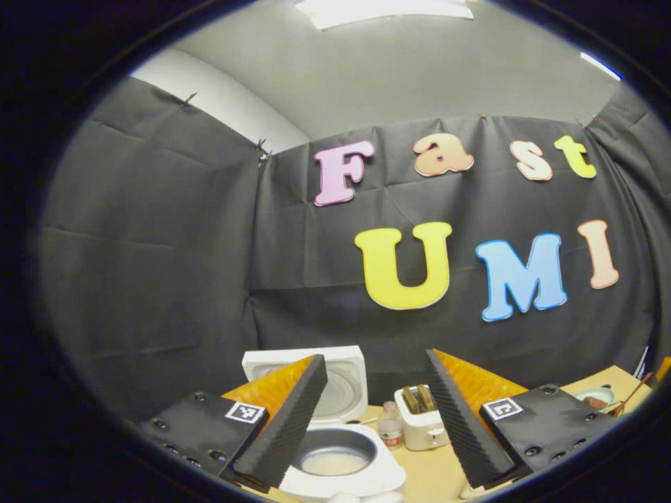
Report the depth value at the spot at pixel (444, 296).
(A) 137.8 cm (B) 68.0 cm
(B) 68.0 cm
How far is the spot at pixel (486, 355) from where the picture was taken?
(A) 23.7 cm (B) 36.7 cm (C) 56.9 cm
(C) 56.9 cm
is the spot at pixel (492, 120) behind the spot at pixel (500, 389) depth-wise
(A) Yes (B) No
(A) Yes
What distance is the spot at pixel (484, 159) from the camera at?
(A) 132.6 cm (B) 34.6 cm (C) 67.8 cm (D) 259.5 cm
(C) 67.8 cm
